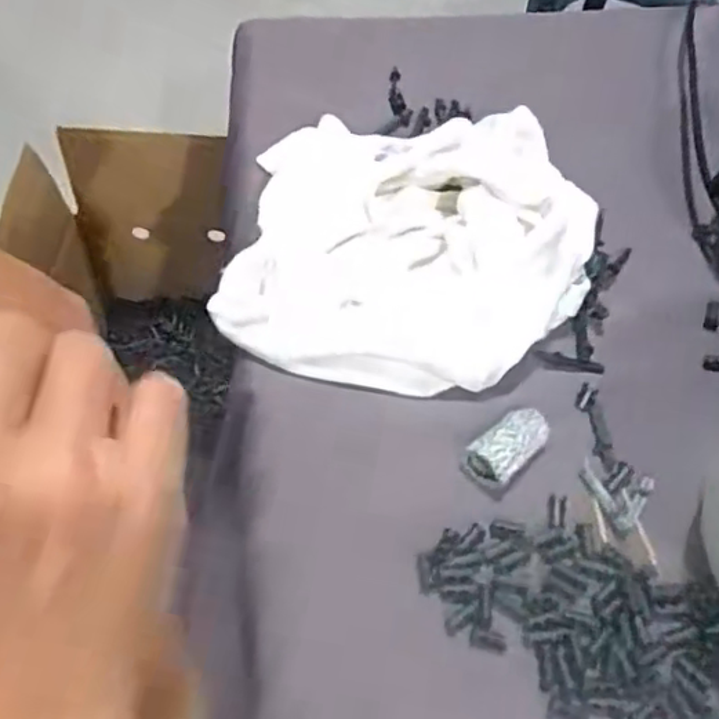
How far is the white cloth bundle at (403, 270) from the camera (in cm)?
44.0
